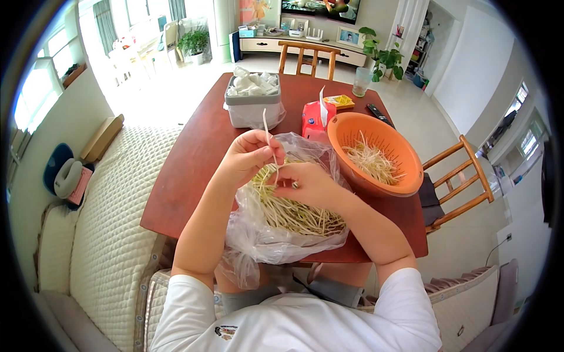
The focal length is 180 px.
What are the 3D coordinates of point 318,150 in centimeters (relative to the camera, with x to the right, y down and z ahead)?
(8.0, -6.8, 38.2)

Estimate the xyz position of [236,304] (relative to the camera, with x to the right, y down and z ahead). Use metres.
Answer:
(-0.129, 0.351, 0.419)

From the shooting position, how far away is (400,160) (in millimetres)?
434

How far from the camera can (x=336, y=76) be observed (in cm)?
267.8

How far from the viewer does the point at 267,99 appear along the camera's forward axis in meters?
0.43

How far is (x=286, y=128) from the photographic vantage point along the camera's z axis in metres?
0.55

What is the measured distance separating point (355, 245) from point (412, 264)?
0.14 metres

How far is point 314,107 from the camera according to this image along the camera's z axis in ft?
1.64

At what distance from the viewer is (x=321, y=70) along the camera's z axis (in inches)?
92.48

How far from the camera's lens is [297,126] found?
552 mm

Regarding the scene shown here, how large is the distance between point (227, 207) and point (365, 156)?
1.102ft

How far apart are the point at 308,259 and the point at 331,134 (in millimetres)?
276

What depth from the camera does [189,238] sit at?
0.29m

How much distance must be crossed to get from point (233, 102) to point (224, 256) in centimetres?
37.9

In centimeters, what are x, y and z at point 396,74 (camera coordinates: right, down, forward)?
(144.8, -134.3, 161.1)

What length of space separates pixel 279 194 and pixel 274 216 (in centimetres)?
6.6

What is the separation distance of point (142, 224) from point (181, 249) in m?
0.18

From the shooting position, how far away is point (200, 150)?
0.48 metres
